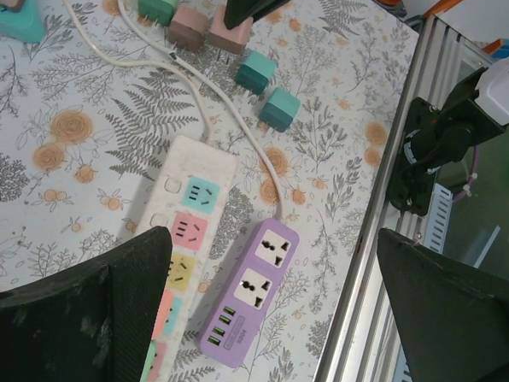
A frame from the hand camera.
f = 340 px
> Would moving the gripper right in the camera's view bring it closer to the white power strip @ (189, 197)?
no
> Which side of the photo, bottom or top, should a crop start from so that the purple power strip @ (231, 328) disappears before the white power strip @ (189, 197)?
bottom
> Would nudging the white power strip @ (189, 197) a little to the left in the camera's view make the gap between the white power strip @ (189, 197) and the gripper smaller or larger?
larger
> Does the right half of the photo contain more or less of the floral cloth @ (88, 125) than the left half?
less
